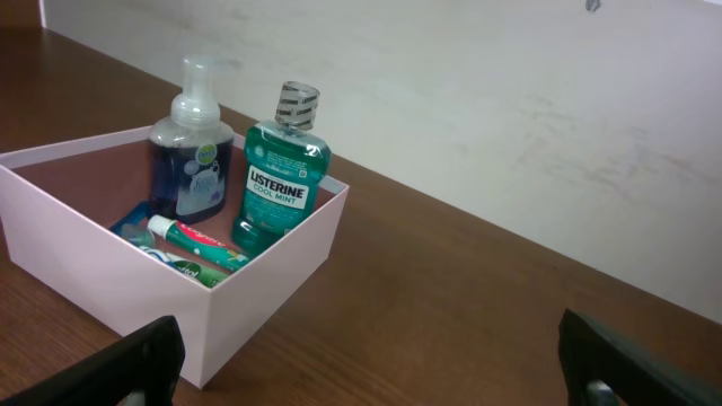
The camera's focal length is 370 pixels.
<question>I'd like to know the distance between the wall at column 509, row 102 and the toothpaste tube at column 199, row 235.
1: 21 centimetres
2: 46 centimetres
3: 98 centimetres</question>
<answer>2: 46 centimetres</answer>
<question>Where along the depth axis is the toothpaste tube at column 199, row 235, counting from the camera?
1: 58 centimetres
2: 35 centimetres</question>
<answer>2: 35 centimetres</answer>
<question>Please compute the straight-line distance between the pump bottle at column 194, row 158 and the container at column 113, row 299.
1: 7 centimetres
2: 15 centimetres</question>
<answer>2: 15 centimetres</answer>
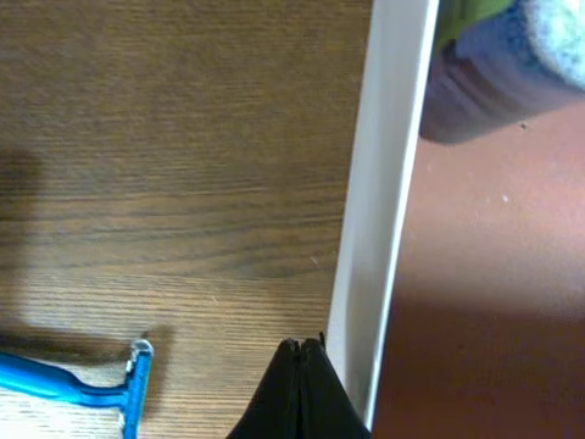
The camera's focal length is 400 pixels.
<question>I'd like to know the distance between the razor at column 35, row 374 and the spot at column 191, row 246.
1: 8 centimetres
2: 33 centimetres
3: 68 centimetres
4: 16 centimetres</question>
<answer>1: 8 centimetres</answer>
<question>Where along the depth axis is the razor at column 35, row 374, counting from the camera?
1: 16 centimetres
2: 8 centimetres</question>
<answer>1: 16 centimetres</answer>
<question>Please compute the straight-line distance between the spot at column 499, row 195 and the spot at column 254, row 210.
1: 10 centimetres
2: 20 centimetres
3: 38 centimetres</question>
<answer>1: 10 centimetres</answer>
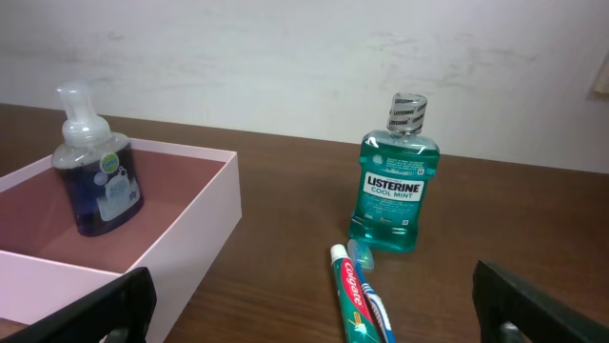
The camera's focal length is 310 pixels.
<question>I'd like to know the distance between the teal mouthwash at column 392, row 191 and the spot at column 518, row 28.
1: 39 centimetres
2: 19 centimetres</question>
<answer>1: 39 centimetres</answer>
<question>Where along the depth axis is the teal mouthwash at column 392, row 191, counting from the camera?
1: 32 centimetres
2: 139 centimetres
3: 85 centimetres
4: 52 centimetres</question>
<answer>1: 32 centimetres</answer>
<question>Please compute the straight-line distance between the spot at column 468, row 228 and the spot at column 409, row 47.
1: 52 centimetres
2: 31 centimetres
3: 85 centimetres
4: 19 centimetres</question>
<answer>2: 31 centimetres</answer>
